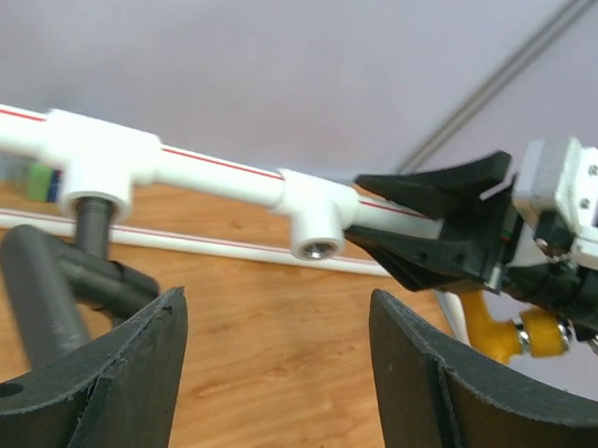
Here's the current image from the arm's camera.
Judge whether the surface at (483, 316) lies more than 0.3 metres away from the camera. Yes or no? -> yes
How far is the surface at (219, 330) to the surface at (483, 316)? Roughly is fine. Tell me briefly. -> Around 0.41 metres, point to point.
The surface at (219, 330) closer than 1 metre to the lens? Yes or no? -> yes
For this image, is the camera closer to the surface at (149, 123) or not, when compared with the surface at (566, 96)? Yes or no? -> yes
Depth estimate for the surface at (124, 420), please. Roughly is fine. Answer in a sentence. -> It's roughly 0.08 metres from the lens.
